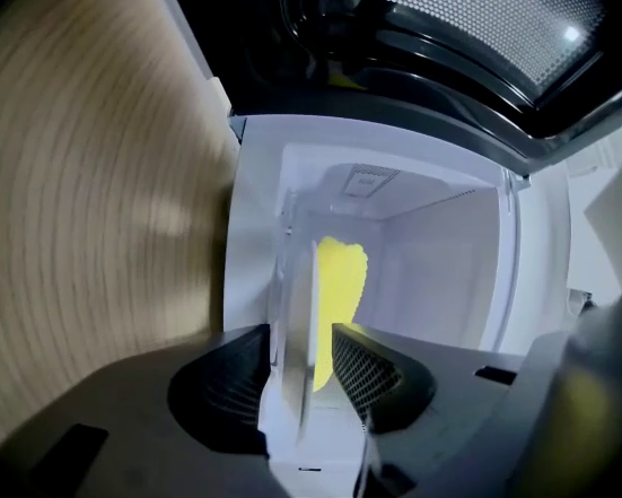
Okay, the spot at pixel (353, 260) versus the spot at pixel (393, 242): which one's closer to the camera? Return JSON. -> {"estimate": "spot at pixel (353, 260)"}
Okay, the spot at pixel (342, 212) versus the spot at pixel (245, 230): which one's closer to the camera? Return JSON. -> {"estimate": "spot at pixel (245, 230)"}
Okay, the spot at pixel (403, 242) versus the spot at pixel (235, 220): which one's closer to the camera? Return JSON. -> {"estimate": "spot at pixel (235, 220)"}
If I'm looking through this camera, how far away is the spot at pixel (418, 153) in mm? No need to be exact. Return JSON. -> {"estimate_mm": 89}
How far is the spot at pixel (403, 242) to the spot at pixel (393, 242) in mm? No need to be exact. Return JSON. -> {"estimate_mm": 29}
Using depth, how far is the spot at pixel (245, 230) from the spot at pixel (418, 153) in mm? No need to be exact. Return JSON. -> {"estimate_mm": 119}
